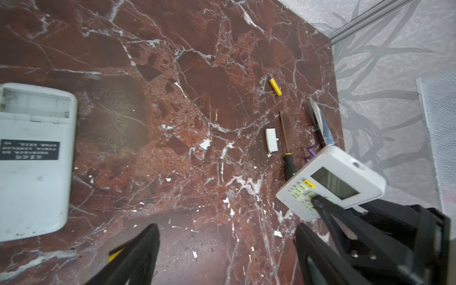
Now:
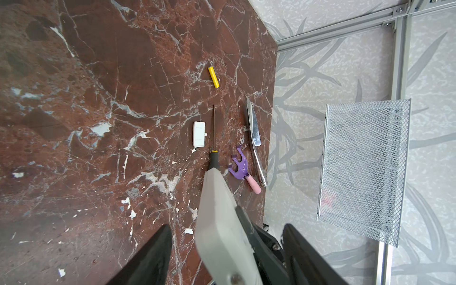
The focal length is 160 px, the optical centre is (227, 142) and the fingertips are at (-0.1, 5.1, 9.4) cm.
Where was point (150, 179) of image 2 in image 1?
[240, 182]
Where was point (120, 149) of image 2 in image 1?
[218, 158]
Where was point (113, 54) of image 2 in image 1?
[206, 89]
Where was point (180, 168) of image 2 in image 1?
[261, 172]
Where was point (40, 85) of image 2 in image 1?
[172, 120]
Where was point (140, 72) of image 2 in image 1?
[222, 97]
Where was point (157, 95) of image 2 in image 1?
[235, 112]
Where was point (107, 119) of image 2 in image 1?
[207, 136]
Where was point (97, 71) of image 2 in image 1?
[198, 103]
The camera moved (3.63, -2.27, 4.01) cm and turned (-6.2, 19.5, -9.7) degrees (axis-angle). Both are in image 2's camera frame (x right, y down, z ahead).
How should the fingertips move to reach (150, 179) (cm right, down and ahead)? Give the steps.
Match in image 1: (240, 182)
Lens distortion: small
With the camera's turn undone = (240, 182) rotated by (6.2, -19.5, 9.7) degrees = (179, 162)
Disparity in x = 179 - 150 = 29 px
Pixels from centre = 179 - 227 = -48 px
Depth = (focal length * move right - pixels from centre * move ahead) / disparity = (160 * 3.63 - (-48) * 4.01) / 29 = (580.8 - (-192.48)) / 29 = 773.28 / 29 = 26.7 cm
Right of the camera ≈ -12.7 cm
Down from the camera ≈ 5.8 cm
From the fingertips = (right, down, depth) - fingertips = (-12.7, 5.8, 26.7) - (-0.1, 5.1, 9.4) = (-12.6, 0.7, 17.3) cm
Between the fingers? no
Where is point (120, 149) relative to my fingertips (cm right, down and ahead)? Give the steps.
Match in image 1: (218, 158)
Lens distortion: small
With the camera's turn undone = (218, 158) rotated by (6.2, -19.5, 9.7) degrees = (159, 134)
Disparity in x = 159 - 120 = 39 px
Pixels from centre = 159 - 227 = -68 px
Depth = (focal length * move right - pixels from centre * move ahead) / disparity = (160 * 3.63 - (-68) * 4.01) / 39 = (580.8 - (-272.68)) / 39 = 853.48 / 39 = 21.9 cm
Right of the camera = (x - centre x) * depth / focal length = (120 - 227) * 21.9 / 160 = -14.6 cm
Down from the camera = (y - centre y) * depth / focal length = (149 - 142) * 21.9 / 160 = 1.0 cm
From the fingertips = (right, down, depth) - fingertips = (-14.6, 1.0, 21.9) - (-0.1, 5.1, 9.4) = (-14.5, -4.1, 12.5) cm
Between the fingers? no
